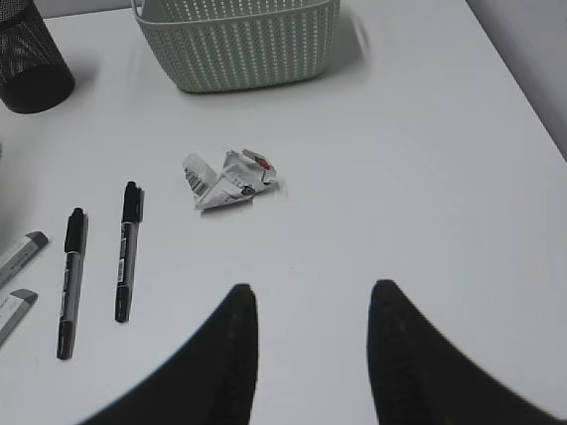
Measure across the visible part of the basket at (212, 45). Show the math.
Actual size ≈ 17.9 cm
Opposite edges: (150, 46), (331, 46)
Size in pixels = 331 - 150 = 181 px
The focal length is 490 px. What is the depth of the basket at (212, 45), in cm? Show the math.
Depth = focal length × actual size / size in pixels = 490 × 17.9 / 181 = 48.5 cm
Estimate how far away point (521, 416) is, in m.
0.068
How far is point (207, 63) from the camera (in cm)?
48.9
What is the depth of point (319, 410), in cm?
32.4
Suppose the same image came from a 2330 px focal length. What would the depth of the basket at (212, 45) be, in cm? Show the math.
Depth = focal length × actual size / size in pixels = 2330 × 17.9 / 181 = 230.4 cm
